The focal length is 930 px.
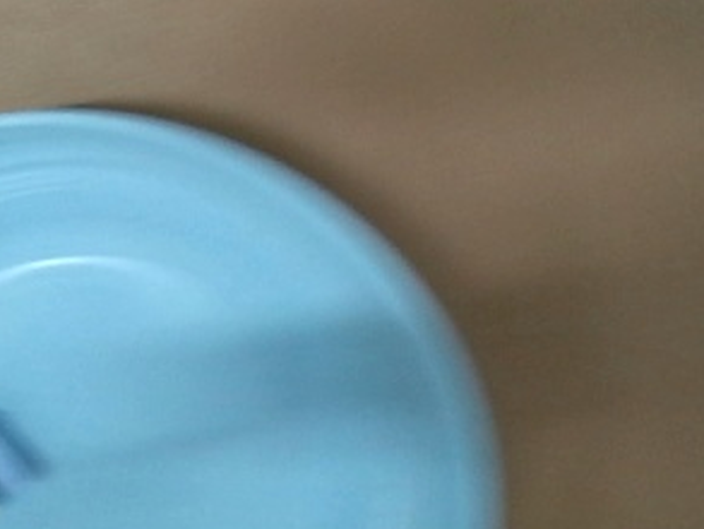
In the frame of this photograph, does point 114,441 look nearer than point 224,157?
No

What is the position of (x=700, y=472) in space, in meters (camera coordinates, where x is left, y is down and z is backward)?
(-0.090, 0.054, -0.254)

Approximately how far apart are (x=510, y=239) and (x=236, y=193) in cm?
6.9

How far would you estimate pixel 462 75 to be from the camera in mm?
225

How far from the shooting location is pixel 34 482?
246 mm

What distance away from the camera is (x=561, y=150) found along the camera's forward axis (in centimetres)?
23.1

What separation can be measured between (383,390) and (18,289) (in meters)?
0.096

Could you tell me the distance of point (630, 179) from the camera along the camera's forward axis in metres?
0.233

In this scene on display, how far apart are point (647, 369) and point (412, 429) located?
6.3 cm

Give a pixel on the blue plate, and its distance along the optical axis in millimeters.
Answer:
[287, 371], 239 millimeters

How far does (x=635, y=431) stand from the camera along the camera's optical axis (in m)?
0.250

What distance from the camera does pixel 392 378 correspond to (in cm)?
23.3

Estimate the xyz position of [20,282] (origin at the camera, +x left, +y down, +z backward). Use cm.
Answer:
(8.5, 0.5, -23.2)

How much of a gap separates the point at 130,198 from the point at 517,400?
0.366ft

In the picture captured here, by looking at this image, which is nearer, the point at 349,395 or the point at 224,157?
the point at 224,157

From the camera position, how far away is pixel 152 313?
0.235 metres

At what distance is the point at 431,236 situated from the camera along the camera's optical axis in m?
0.235
